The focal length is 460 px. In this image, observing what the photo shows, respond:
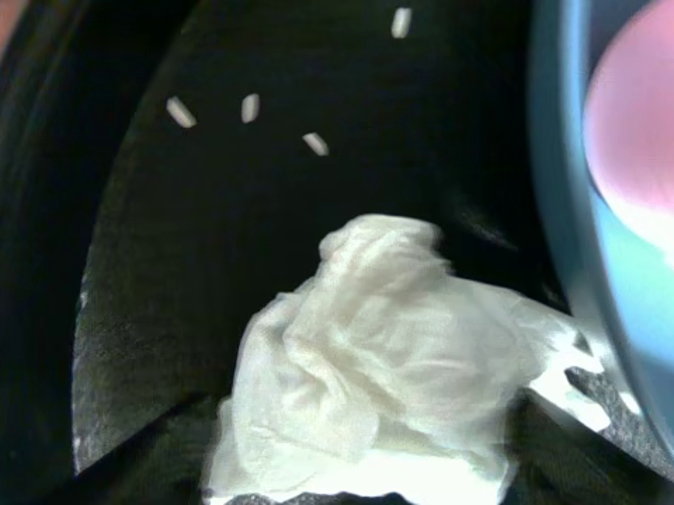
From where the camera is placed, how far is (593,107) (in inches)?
3.69

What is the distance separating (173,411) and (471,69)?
9.4cm

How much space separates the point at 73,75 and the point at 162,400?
0.070m

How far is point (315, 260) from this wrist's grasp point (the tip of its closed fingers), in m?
0.035

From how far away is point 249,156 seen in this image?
10.1cm

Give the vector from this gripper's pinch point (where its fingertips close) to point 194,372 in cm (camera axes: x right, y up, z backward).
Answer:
(-3.7, 0.7, -1.1)

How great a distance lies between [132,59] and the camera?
0.307 ft

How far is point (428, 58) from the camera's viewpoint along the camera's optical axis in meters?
0.101

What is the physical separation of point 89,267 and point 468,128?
0.294ft

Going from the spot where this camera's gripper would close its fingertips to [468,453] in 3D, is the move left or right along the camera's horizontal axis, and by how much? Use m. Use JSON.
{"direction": "right", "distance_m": 0.020}

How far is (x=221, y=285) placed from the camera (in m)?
0.104

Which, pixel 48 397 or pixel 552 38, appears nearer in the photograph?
pixel 552 38

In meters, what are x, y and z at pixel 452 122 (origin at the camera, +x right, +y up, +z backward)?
(0.026, 0.030, -0.102)

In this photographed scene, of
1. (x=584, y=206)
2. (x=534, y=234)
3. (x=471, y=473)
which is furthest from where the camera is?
(x=534, y=234)

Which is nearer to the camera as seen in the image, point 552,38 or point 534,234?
point 552,38

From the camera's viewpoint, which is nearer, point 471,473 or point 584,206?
point 584,206

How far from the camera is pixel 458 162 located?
103 mm

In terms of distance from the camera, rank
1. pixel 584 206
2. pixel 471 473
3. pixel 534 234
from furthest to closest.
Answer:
pixel 534 234 → pixel 471 473 → pixel 584 206

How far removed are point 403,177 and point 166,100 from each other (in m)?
0.054

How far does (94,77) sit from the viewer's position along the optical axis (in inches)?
3.50

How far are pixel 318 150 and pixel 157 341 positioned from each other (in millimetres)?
56

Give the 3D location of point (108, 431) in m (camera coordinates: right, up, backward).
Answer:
(-0.052, -0.041, -0.106)

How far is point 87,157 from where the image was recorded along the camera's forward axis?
3.71 inches

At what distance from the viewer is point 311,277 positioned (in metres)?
0.104

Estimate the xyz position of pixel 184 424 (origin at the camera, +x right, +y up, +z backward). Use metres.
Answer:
(-0.026, -0.030, -0.080)
